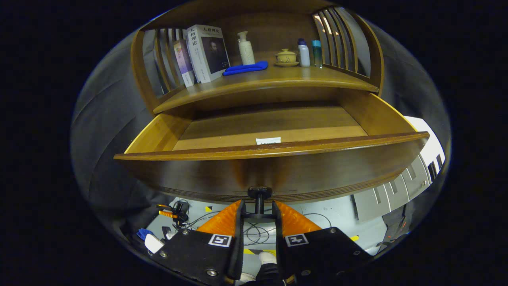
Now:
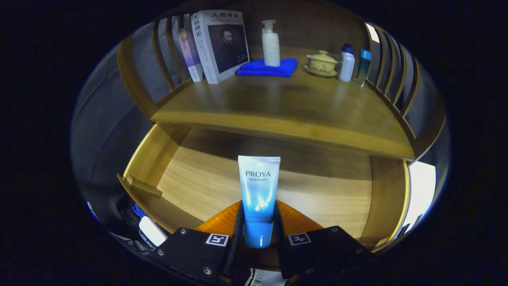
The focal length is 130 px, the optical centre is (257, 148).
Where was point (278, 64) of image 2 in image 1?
[254, 63]
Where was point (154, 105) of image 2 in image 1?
[157, 100]
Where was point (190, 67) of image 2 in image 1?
[184, 74]
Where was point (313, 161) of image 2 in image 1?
[304, 122]
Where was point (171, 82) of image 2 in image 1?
[169, 85]
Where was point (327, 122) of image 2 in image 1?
[300, 78]
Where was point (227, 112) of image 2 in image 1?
[227, 86]
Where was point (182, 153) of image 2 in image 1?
[183, 143]
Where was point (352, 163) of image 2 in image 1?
[337, 119]
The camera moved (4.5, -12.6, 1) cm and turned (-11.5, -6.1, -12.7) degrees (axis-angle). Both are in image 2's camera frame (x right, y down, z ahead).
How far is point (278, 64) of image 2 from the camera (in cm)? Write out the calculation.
Same point in image 1: (254, 63)
Lens distortion: too large to triangulate
Depth ≈ 26.1 cm
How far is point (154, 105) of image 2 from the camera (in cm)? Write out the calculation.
Same point in image 1: (157, 100)
Lens distortion: too large to triangulate
Depth ≈ 20.9 cm
